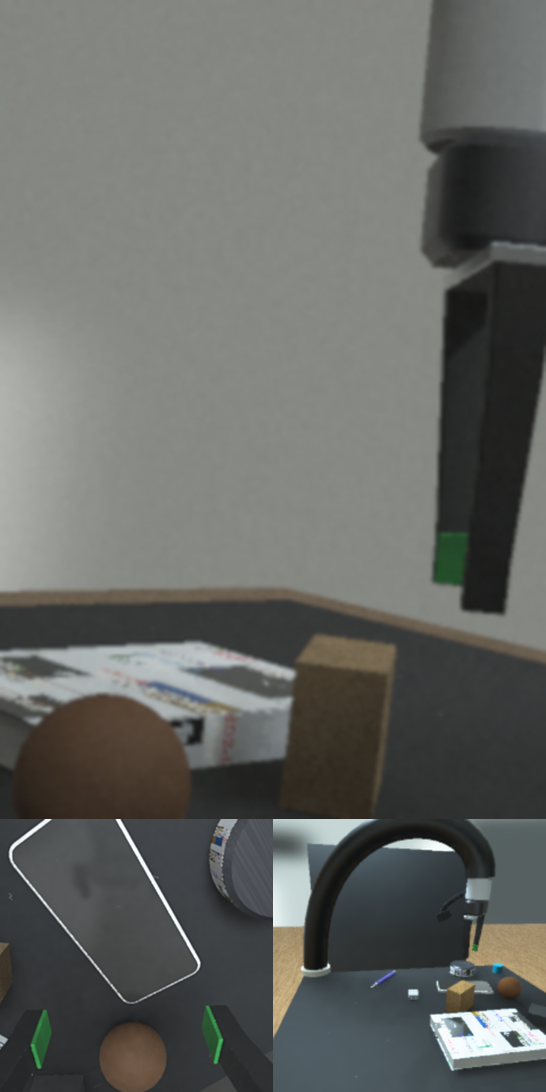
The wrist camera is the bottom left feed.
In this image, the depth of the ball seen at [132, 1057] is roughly 21.5 centimeters.
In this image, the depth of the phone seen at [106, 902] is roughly 19.3 centimeters.
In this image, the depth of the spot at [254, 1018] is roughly 27.2 centimeters.
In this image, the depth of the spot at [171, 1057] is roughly 29.4 centimeters.
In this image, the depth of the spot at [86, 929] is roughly 20.3 centimeters.
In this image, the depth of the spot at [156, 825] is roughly 17.8 centimeters.
